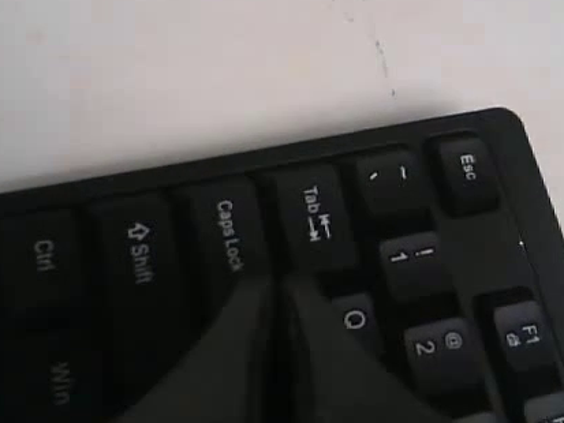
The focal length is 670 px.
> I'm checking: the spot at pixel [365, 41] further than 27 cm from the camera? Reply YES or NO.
NO
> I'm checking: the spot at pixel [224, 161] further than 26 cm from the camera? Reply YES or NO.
NO
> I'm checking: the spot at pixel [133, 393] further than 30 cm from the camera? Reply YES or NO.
NO
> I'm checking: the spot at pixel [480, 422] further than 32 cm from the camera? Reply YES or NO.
NO
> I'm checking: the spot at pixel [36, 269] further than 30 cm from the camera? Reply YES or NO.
NO
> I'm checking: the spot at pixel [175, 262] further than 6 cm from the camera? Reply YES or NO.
YES
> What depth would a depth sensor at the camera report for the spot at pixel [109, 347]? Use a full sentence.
The scene depth at the spot at pixel [109, 347] is 13.4 cm.
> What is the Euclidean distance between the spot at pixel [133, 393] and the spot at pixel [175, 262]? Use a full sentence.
The spot at pixel [175, 262] lies at a distance from the spot at pixel [133, 393] of about 2.6 cm.
